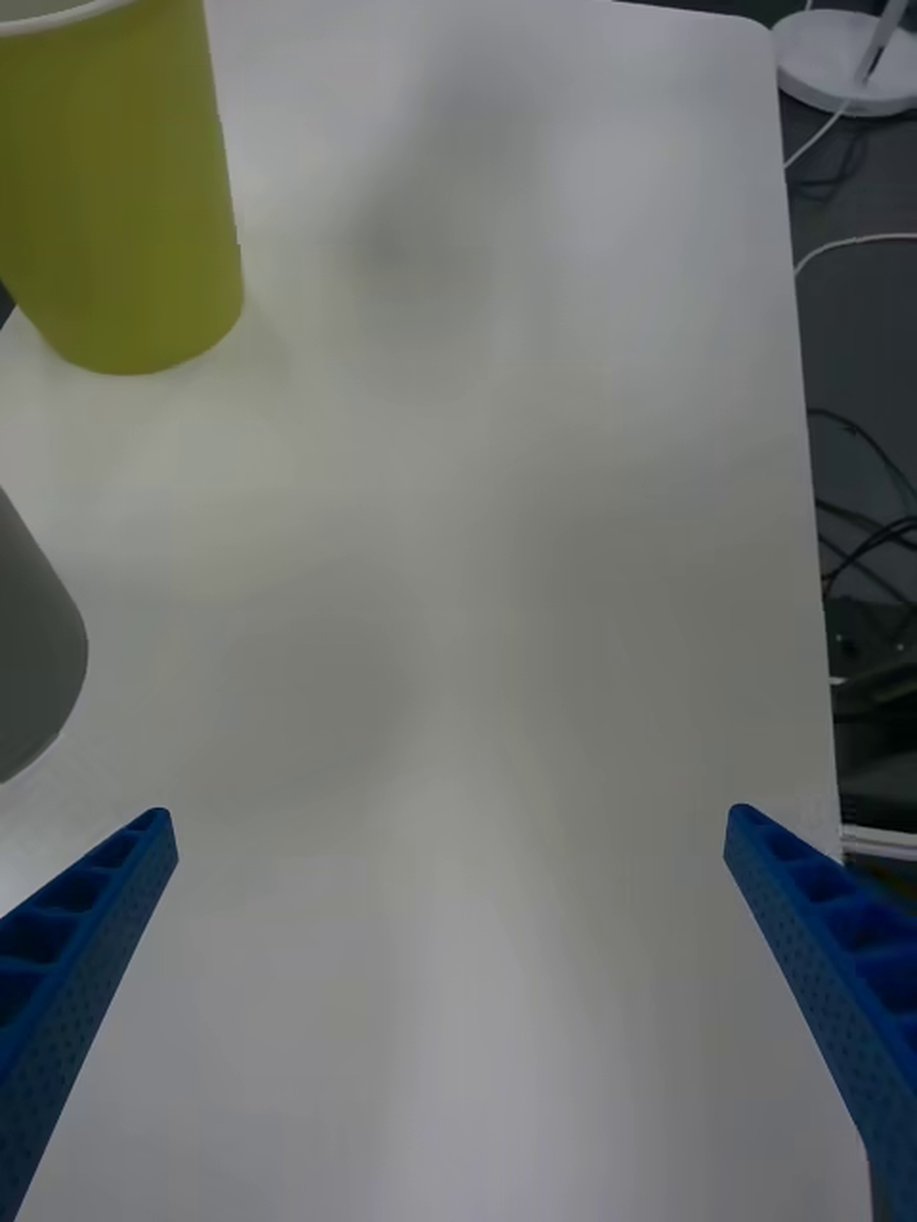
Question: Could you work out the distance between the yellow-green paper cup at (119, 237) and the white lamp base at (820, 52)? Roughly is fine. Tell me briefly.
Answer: Just about 104 in.

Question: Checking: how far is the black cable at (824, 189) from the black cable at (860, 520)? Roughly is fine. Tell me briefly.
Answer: Around 43 in, point to point.

